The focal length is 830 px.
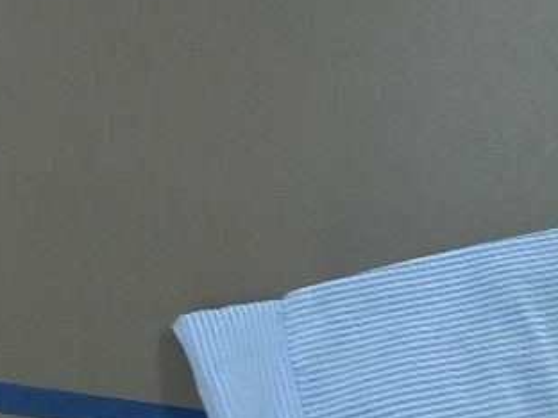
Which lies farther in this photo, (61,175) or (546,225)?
(546,225)

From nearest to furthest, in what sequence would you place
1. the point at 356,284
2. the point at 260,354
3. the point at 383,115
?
1. the point at 260,354
2. the point at 356,284
3. the point at 383,115

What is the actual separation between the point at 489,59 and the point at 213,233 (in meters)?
0.141

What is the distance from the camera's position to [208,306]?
29.9 cm

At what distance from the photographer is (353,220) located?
32.2cm

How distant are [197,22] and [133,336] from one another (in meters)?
0.129

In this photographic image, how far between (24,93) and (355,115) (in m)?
0.130

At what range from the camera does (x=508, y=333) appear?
1.042 ft

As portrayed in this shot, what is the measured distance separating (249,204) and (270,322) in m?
0.046

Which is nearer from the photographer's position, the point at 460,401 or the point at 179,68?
the point at 460,401

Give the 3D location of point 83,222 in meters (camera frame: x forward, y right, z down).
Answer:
(0.297, -0.071, 0.005)

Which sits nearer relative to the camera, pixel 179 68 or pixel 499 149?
pixel 179 68

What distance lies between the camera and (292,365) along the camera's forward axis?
294 mm

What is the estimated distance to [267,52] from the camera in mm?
336

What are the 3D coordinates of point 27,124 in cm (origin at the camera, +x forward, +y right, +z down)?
(30.3, -9.4, -3.2)

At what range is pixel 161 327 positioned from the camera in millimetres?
293

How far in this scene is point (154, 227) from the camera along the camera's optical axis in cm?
30.3

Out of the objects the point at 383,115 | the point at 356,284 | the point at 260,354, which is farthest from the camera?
the point at 383,115

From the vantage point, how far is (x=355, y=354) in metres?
0.302

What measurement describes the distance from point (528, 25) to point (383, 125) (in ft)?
0.277

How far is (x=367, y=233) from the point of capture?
1.055 ft

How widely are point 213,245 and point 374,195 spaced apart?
2.62 inches

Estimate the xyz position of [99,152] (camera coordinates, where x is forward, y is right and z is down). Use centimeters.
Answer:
(30.6, -6.7, -2.1)
